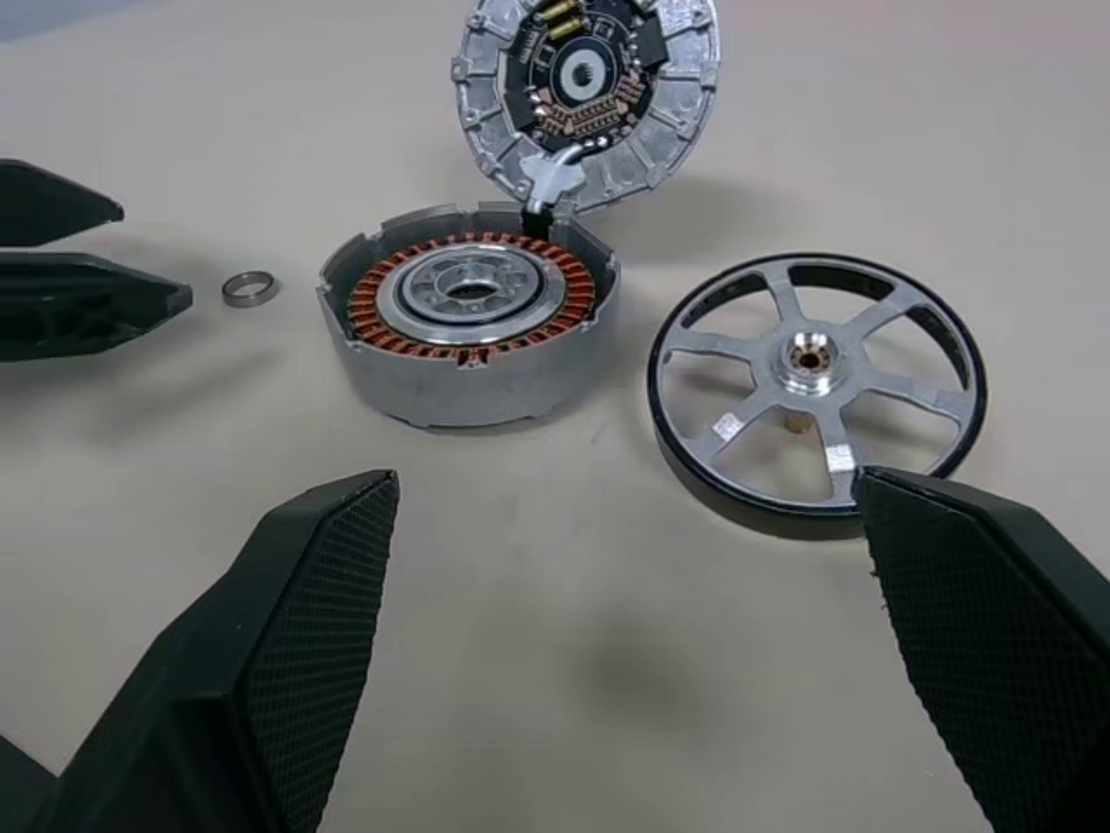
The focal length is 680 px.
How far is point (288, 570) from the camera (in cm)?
6.8
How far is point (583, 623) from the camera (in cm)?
15.2
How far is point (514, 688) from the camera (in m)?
0.142
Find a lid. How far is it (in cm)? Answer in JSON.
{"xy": [587, 96], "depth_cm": 23.1}
